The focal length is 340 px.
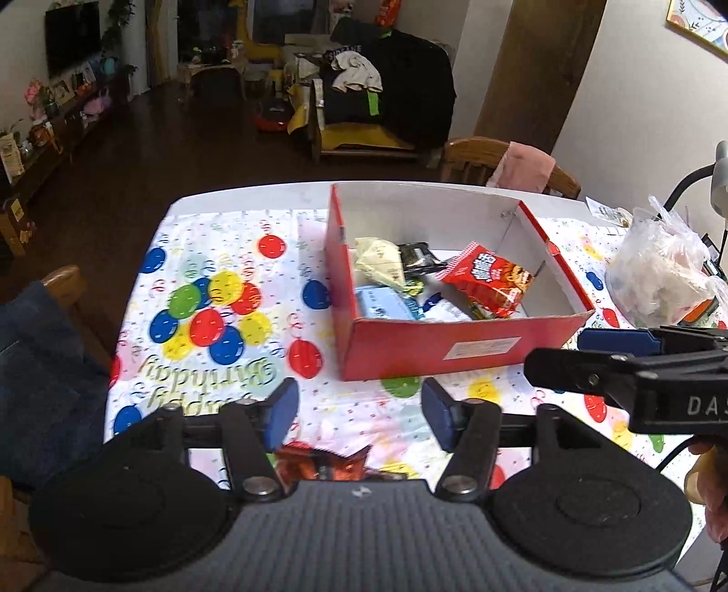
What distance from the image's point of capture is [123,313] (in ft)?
3.820

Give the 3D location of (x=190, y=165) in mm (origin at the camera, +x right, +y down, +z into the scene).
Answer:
(-1112, -901, 1908)

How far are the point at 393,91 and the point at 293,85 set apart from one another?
3.021 ft

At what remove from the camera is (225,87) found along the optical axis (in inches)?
111.28

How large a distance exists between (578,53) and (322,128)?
6.692 ft

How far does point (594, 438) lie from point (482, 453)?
0.032 m

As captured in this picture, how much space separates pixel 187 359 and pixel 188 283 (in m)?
0.114

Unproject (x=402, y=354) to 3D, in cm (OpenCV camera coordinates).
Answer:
(3.9, 4.7, 31.3)

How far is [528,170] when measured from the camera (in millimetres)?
837

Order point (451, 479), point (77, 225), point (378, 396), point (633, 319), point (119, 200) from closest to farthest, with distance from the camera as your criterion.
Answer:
point (451, 479) < point (378, 396) < point (633, 319) < point (77, 225) < point (119, 200)

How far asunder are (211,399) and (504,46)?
241.7 cm

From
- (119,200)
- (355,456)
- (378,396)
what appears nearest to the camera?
(355,456)

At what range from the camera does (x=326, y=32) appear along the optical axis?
3.416 meters

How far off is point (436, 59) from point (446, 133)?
51.6cm

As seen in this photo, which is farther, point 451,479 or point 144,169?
point 144,169

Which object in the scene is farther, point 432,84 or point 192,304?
point 432,84

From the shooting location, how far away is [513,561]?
0.123 feet

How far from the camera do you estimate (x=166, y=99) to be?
2850 mm

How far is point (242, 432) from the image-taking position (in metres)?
0.080

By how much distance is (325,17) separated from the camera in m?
3.259

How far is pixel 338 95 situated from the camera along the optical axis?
5.220 ft

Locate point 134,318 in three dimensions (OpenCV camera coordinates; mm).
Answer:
(-277, 19, 353)

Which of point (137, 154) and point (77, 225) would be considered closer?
point (77, 225)
